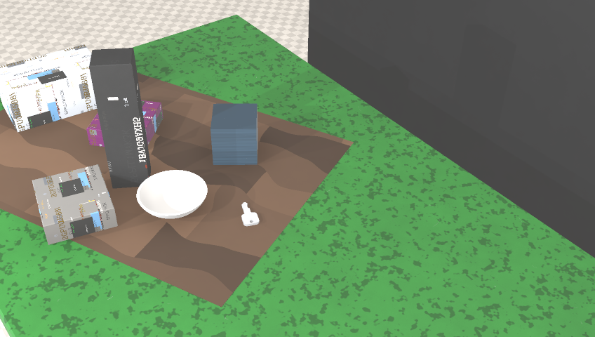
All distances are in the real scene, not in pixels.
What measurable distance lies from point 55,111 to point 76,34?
203.1cm

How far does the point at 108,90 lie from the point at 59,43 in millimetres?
2192

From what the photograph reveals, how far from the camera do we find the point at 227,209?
32.81 inches

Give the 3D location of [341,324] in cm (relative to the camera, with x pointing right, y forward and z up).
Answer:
(4.3, 70.5, -15.4)

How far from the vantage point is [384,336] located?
694mm

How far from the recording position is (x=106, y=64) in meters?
0.757

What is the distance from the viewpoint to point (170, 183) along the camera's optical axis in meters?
0.854

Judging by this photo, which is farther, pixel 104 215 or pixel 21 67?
pixel 21 67

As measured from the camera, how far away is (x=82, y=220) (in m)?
0.783

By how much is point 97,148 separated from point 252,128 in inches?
8.34

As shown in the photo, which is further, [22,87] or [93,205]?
[22,87]

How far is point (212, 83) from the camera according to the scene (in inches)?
41.27

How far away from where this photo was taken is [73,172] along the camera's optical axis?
83.8 cm

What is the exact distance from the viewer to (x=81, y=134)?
3.099ft

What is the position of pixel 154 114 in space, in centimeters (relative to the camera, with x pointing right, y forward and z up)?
(-18.8, 93.7, 7.1)

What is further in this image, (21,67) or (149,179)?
(21,67)

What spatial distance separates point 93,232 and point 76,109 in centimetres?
24.3
